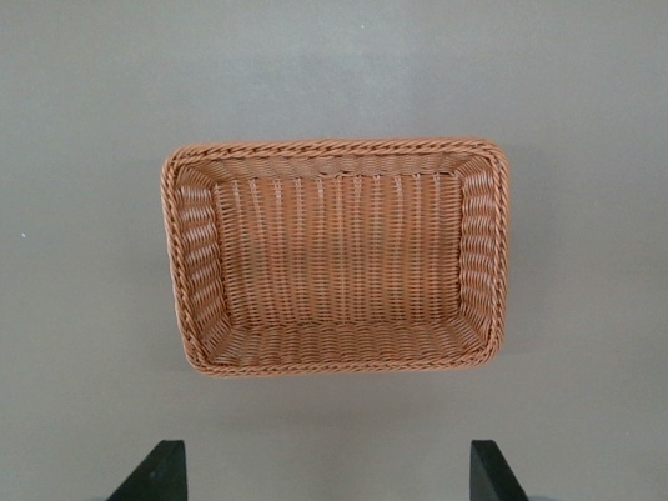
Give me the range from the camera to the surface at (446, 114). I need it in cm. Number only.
52.3
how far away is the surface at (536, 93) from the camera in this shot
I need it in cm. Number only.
51.7
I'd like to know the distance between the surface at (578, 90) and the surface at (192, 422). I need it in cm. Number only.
59.3
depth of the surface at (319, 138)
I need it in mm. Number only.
530
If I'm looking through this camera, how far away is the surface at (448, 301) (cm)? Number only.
55.9
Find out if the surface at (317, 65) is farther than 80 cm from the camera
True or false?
False.
